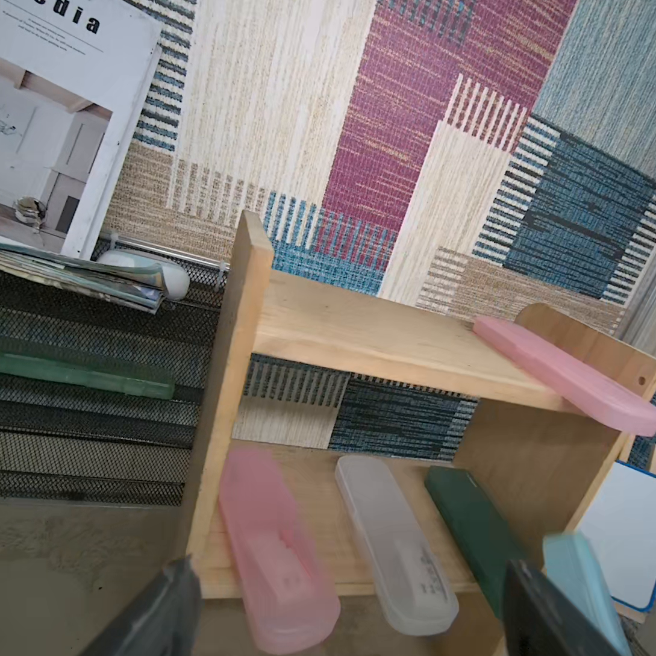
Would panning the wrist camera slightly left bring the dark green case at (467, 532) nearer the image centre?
no
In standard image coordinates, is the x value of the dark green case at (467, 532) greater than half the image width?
yes
